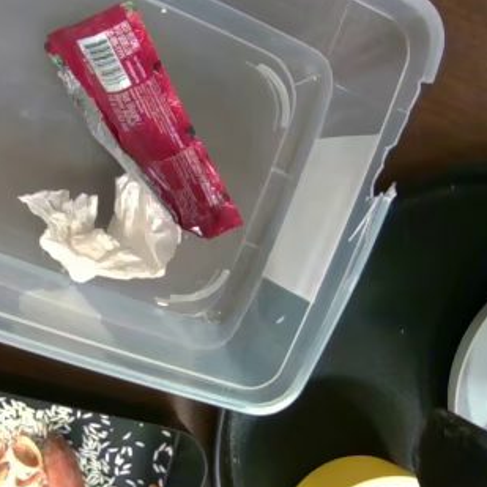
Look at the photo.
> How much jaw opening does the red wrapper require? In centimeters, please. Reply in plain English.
The real-world width of the red wrapper is close to 4.4 centimeters.
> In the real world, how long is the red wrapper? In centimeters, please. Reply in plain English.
Tip to tip, the red wrapper measures about 12.7 centimeters.
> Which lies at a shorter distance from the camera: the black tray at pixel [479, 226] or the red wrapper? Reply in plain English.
Between the black tray at pixel [479, 226] and the red wrapper, the lens is nearest to the red wrapper.
